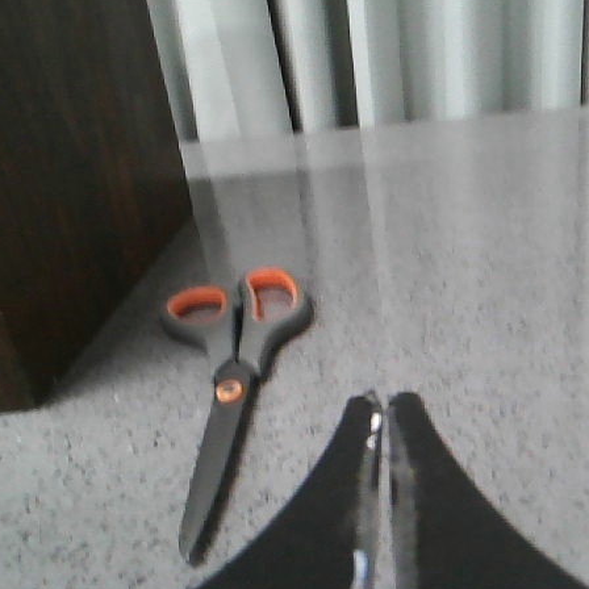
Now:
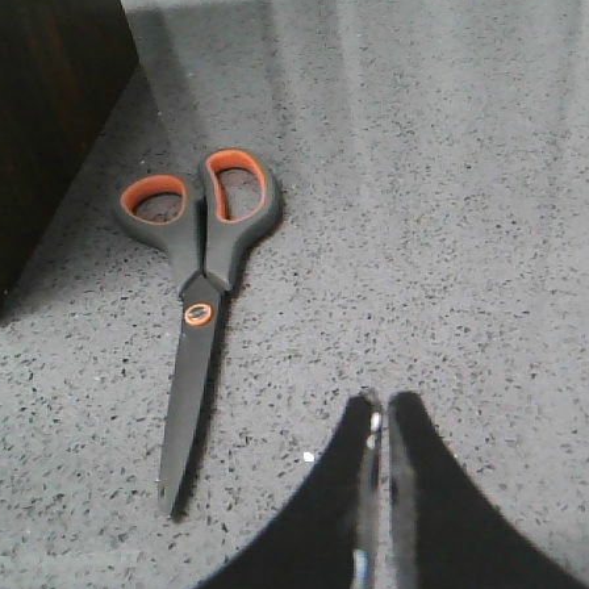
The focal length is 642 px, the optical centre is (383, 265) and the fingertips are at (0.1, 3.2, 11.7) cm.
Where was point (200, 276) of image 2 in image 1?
[233, 363]
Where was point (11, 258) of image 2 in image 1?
[64, 350]
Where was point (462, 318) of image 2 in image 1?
[475, 398]
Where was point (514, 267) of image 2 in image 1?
[525, 358]
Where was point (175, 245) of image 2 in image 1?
[213, 339]
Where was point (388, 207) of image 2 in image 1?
[407, 313]
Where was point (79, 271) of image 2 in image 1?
[123, 364]
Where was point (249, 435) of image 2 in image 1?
[269, 495]
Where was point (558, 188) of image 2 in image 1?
[564, 298]
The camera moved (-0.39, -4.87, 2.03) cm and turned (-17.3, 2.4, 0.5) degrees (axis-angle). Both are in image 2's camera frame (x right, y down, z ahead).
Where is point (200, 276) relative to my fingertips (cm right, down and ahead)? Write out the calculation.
In image 1: (233, 363)
Lens distortion: small
With the camera's turn undone = (233, 363) rotated by (17.3, -2.4, -0.5) degrees = (204, 169)
Parallax in y = 169 − 276 = -107 px
Pixels from centre = 169 − 265 = -96 px
Depth = (focal length × move down − pixels from centre × move ahead) / parallax = (642 × (-4.87) − (-96) × 2.03) / (-107) = (-3126.54 − (-194.88)) / (-107) = -2931.66 / (-107) = 27.4 cm
Right of the camera = (x − centre x) × depth / focal length = (200 − 383) × 27.4 / 642 = -7.8 cm
Down from the camera = (y − centre y) × depth / focal length = (276 − 265) × 27.4 / 642 = 0.5 cm
Offset = (right, down, depth) − fingertips = (-7.8, 0.5, 27.4) − (0.1, 3.2, 11.7) = (-7.9, -2.7, 15.7) cm
Would the fingertips close on that exact spot? no
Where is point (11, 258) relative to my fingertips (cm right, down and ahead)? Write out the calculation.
In image 1: (64, 350)
Lens distortion: small
With the camera's turn undone = (64, 350) rotated by (17.3, -2.4, -0.5) degrees = (28, 157)
Parallax in y = 157 − 258 = -101 px
Pixels from centre = 157 − 265 = -108 px
Depth = (focal length × move down − pixels from centre × move ahead) / parallax = (642 × (-4.87) − (-108) × 2.03) / (-101) = (-3126.54 − (-219.24)) / (-101) = -2907.3 / (-101) = 28.8 cm
Right of the camera ≈ -16.5 cm
Down from the camera ≈ -0.3 cm
Offset = (right, down, depth) − fingertips = (-16.5, -0.3, 28.8) − (0.1, 3.2, 11.7) = (-16.6, -3.5, 17.1) cm
Would the fingertips close on that exact spot? no
